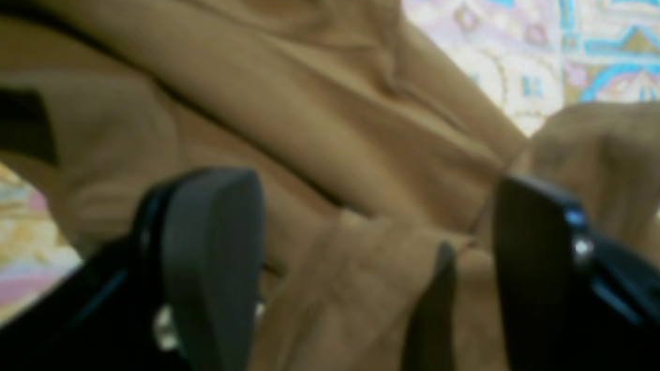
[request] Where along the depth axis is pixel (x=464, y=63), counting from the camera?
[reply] Close to 21.9 centimetres.
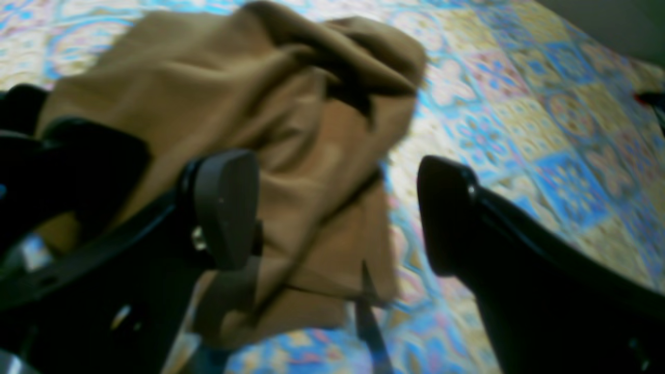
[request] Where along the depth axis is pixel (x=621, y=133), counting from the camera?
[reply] Close to 41.1 centimetres.
